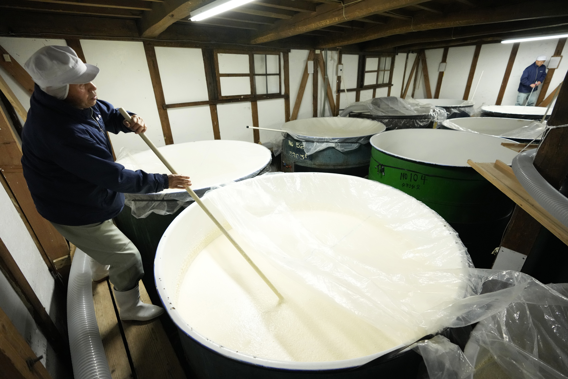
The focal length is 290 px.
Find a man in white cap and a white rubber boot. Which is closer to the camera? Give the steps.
Man in white cap: at (85, 171), depth ≈ 132.5 cm
White rubber boot: at (135, 306), depth ≈ 171.6 cm
Compare the depths: 132.5 < 171.6
Closer to the camera: man in white cap
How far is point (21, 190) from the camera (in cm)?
185.7
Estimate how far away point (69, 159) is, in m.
1.300
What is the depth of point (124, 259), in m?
1.632
